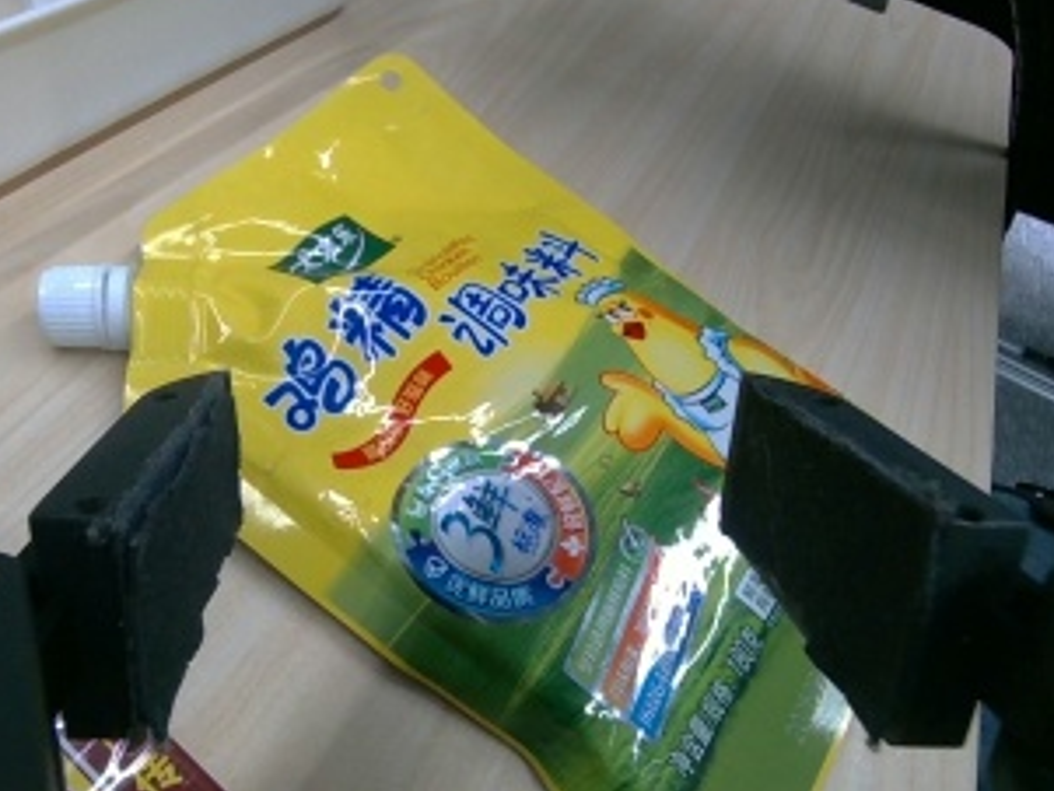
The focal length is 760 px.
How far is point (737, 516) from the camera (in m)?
0.10
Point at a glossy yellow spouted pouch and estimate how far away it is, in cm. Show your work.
Position in the image: (484, 372)
Endpoints: (191, 194), (844, 711)
Apparent size = sqrt((844 - 191)^2 + (711 - 194)^2) = 833 px
Real size: about 20.1 cm
Depth = focal length * real size / apparent size = 760 * 20.1 / 833 = 18.3 cm
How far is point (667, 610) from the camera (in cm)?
15.2
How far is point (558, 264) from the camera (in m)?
0.21
